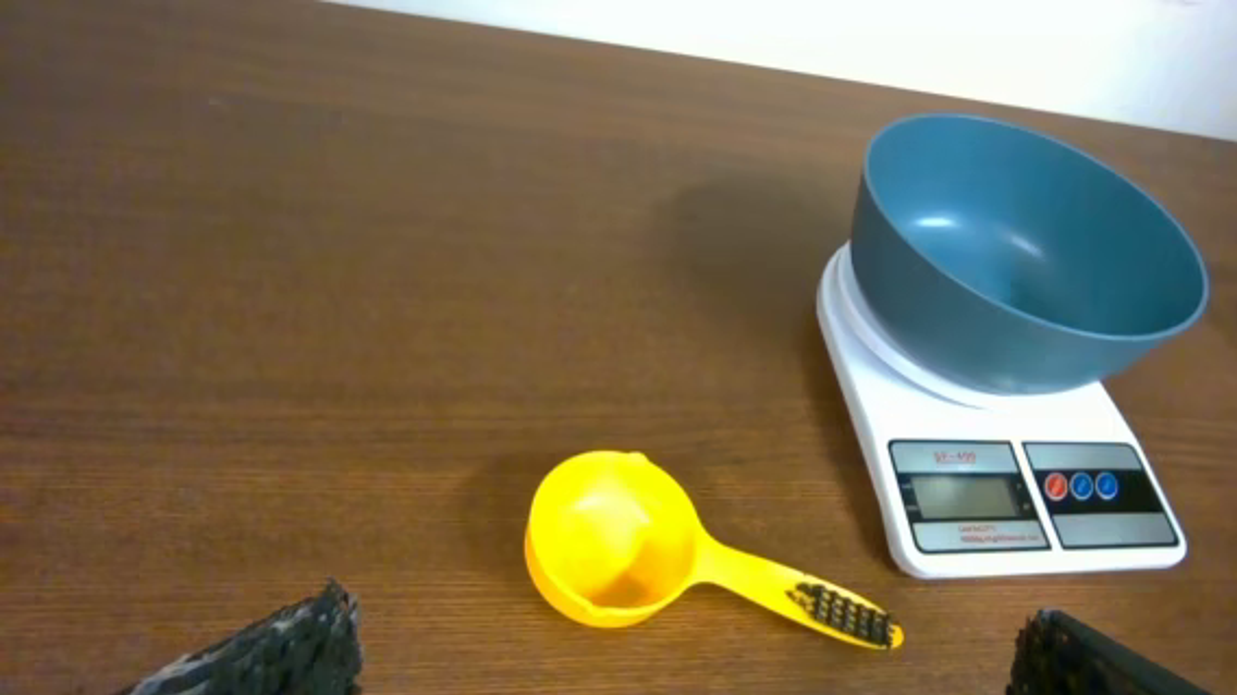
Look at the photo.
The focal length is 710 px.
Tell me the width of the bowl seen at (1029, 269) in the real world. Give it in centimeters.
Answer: About 15.7 centimeters.
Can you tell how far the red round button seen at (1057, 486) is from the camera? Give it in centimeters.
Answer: About 33.7 centimeters.
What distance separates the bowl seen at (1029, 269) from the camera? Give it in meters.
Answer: About 0.405 meters.
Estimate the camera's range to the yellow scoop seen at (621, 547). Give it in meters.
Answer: About 0.283 meters.
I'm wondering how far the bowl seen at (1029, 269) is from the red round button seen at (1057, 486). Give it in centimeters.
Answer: About 13.6 centimeters.
